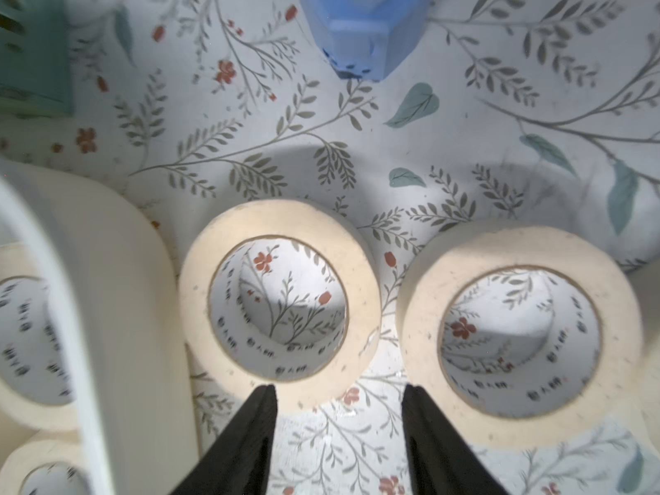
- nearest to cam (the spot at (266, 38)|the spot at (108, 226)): spot at (108, 226)
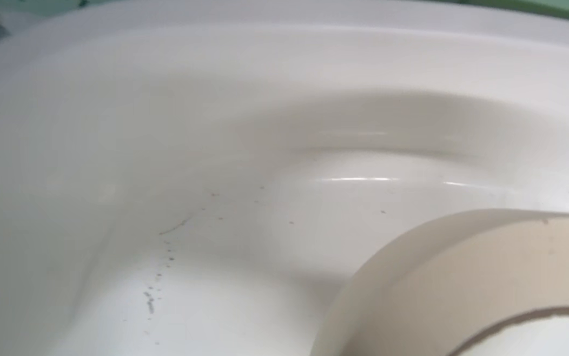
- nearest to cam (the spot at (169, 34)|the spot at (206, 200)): spot at (169, 34)
